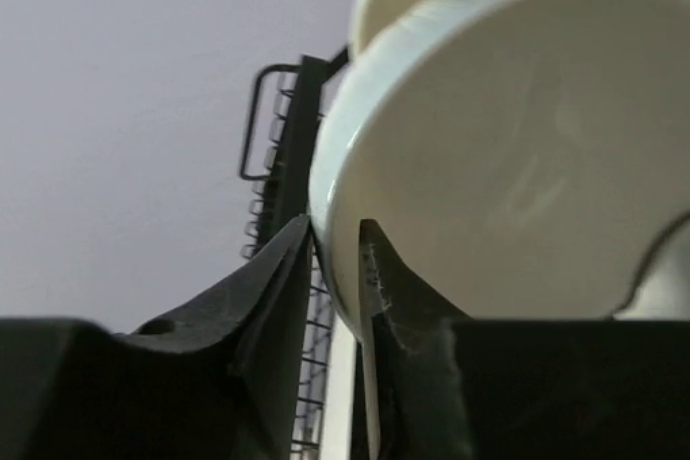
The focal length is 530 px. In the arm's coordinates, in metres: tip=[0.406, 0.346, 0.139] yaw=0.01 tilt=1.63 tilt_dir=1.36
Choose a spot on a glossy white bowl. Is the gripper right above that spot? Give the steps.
Glossy white bowl: pixel (521, 129)
Spot straight below the gripper: (457, 258)
Gap right in the image ≈ 0.033 m
Gap up in the image ≈ 0.024 m
Image right, in the arm's axes = (cos(yaw), sin(yaw)) = (cos(0.01), sin(0.01)) = (1.000, 0.010)
Image up, in the arm's axes = (-sin(yaw), cos(yaw)) = (-0.010, 1.000)
Move = gap right × image right + gap up × image up = 0.033 × (1.000, 0.010) + 0.024 × (-0.010, 1.000) = (0.033, 0.024) m
New position = tip + move = (0.406, 0.346) + (0.033, 0.024) = (0.439, 0.370) m
Length of the move = √(0.033² + 0.024²) = 0.041 m
Lined up (within 0.02 m)? 0.041 ≥ 0.02, so no
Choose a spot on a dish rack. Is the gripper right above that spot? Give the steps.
Dish rack: pixel (286, 161)
Spot straight below the gripper: (457, 258)
Gap right in the image ≈ -0.091 m
Gap up in the image ≈ 0.145 m
Image right, in the arm's axes = (cos(yaw), sin(yaw)) = (cos(0.01), sin(0.01)) = (1.000, 0.010)
Image up, in the arm's axes = (-sin(yaw), cos(yaw)) = (-0.010, 1.000)
Move = gap right × image right + gap up × image up = -0.091 × (1.000, 0.010) + 0.145 × (-0.010, 1.000) = (-0.092, 0.144) m
New position = tip + move = (0.406, 0.346) + (-0.092, 0.144) = (0.314, 0.490) m
Length of the move = √((-0.092)² + 0.144²) = 0.171 m
Lined up (within 0.02 m)? 0.171 ≥ 0.02, so no
